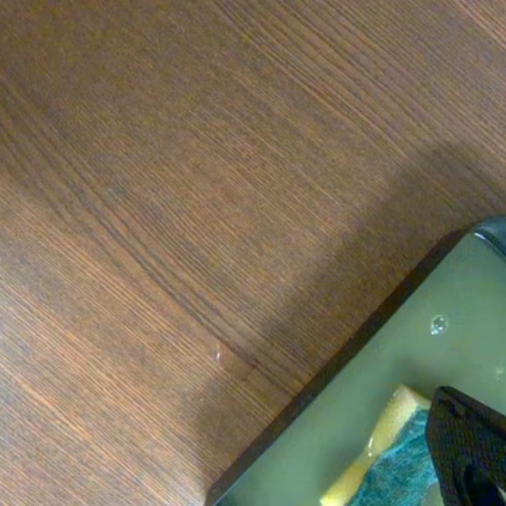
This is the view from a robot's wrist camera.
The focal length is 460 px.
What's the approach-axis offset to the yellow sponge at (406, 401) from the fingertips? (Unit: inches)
5.9in
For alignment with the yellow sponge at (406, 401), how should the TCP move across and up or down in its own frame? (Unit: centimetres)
right by 12.9cm; down by 14.1cm
